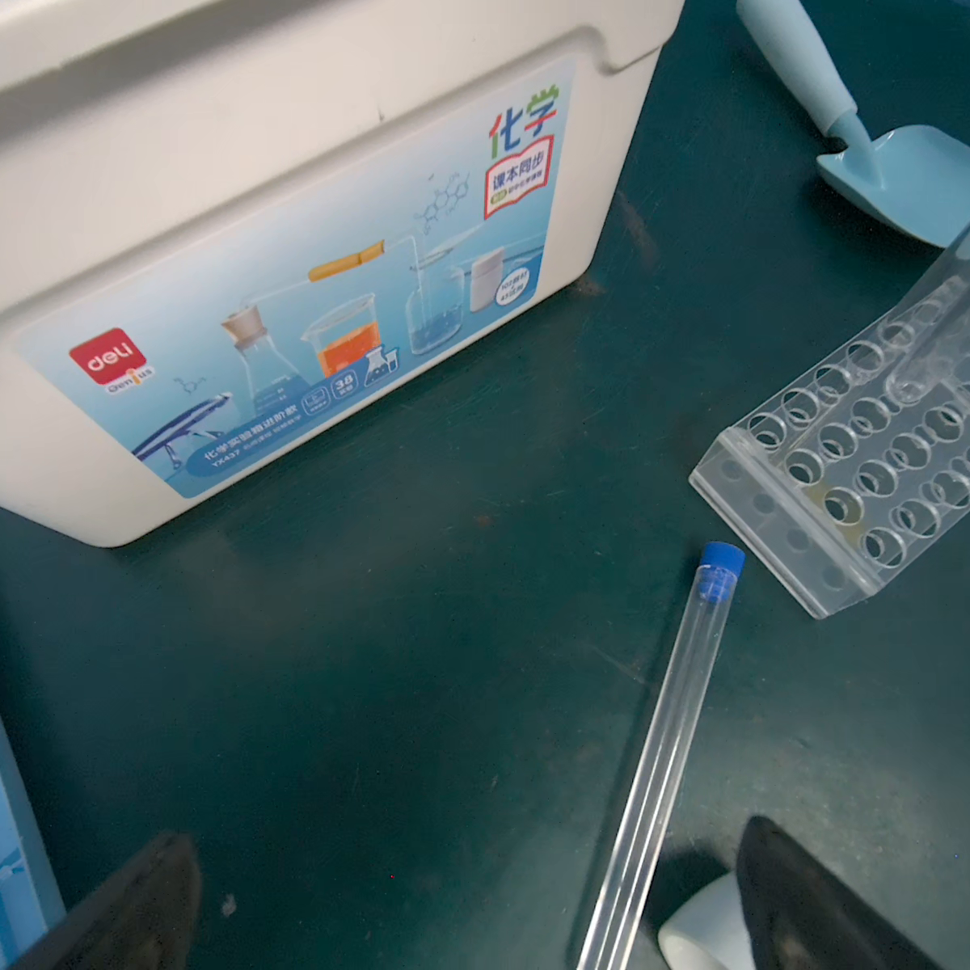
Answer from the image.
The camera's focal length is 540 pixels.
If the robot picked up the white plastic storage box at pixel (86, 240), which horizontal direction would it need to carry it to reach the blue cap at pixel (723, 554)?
right
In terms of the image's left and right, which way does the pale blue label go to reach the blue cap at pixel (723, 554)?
right
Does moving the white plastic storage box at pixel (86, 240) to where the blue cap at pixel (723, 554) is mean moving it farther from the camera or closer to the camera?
farther
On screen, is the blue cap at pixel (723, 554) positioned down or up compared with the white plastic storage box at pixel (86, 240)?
down
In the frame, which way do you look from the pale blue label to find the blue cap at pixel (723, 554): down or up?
down
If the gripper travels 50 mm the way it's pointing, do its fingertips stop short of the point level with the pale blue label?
Yes.
